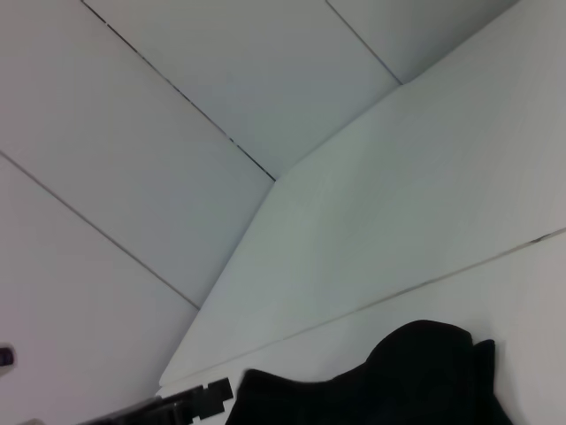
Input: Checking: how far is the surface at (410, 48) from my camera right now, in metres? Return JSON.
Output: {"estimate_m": 1.00}
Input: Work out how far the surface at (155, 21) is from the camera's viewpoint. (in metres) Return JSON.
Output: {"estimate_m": 1.11}
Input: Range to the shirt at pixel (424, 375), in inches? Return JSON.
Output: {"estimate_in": 16}
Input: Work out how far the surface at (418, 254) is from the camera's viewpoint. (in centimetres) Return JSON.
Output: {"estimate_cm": 56}
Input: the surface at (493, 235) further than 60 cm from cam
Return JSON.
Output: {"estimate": false}
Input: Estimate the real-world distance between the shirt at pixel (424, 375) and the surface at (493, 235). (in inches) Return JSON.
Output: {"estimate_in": 6}
